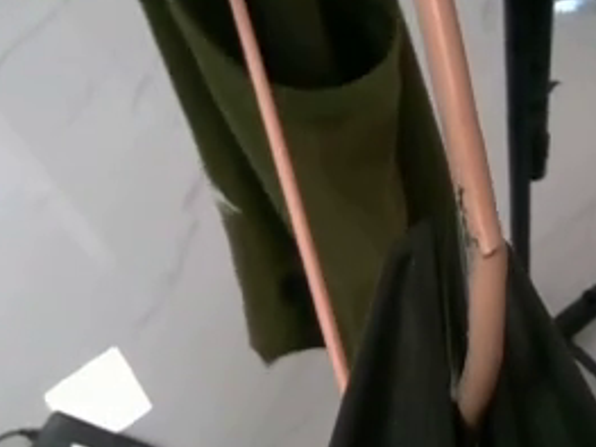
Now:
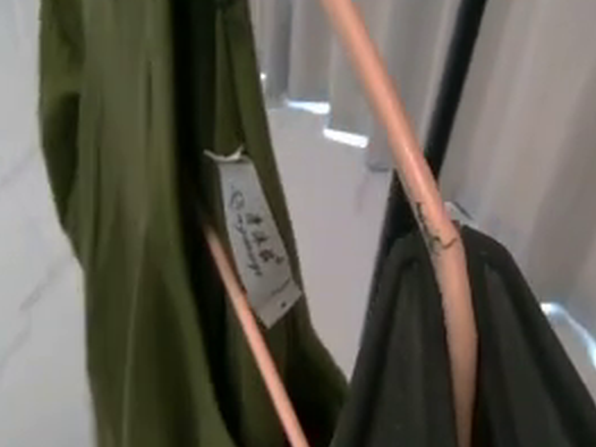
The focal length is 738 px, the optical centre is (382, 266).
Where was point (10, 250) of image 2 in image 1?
[163, 153]
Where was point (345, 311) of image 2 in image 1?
[495, 137]
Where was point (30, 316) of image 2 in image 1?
[196, 210]
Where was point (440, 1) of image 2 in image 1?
out of view
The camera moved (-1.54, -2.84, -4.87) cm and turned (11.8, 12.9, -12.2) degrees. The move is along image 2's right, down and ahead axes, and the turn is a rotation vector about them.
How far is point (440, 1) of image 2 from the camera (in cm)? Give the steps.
Match in image 1: out of view, so can't triangulate
Estimated depth ~ 156.3 cm
